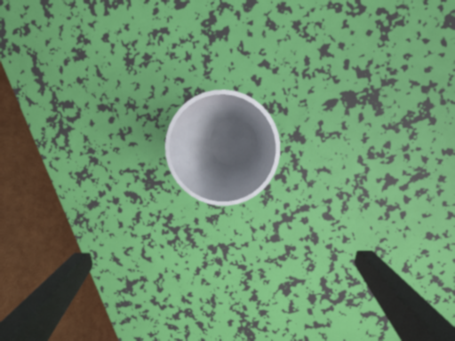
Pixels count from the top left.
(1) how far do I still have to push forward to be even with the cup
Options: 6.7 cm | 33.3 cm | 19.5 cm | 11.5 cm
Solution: 19.5 cm
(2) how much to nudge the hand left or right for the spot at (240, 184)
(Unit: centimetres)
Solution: Right 1.4 cm.
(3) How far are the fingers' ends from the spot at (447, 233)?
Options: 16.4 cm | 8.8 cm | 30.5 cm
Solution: 30.5 cm
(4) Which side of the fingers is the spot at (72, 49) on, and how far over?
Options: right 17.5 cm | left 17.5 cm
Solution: left 17.5 cm
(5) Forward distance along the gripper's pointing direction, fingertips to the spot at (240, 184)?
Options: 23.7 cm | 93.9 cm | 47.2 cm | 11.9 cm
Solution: 11.9 cm
